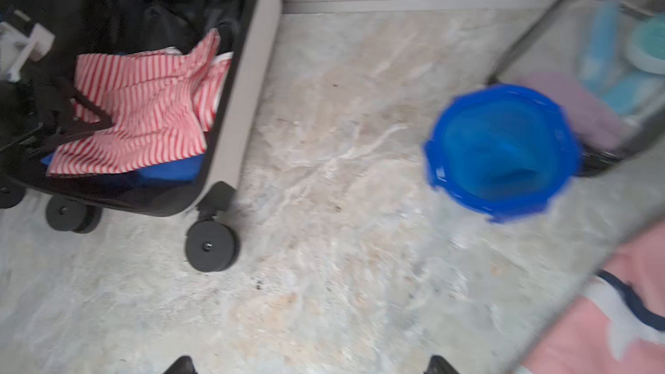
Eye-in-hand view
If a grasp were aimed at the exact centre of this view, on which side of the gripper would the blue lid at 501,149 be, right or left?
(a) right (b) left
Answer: a
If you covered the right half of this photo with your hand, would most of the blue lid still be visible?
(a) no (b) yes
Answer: a
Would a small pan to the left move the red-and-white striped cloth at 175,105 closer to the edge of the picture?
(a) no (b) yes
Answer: a
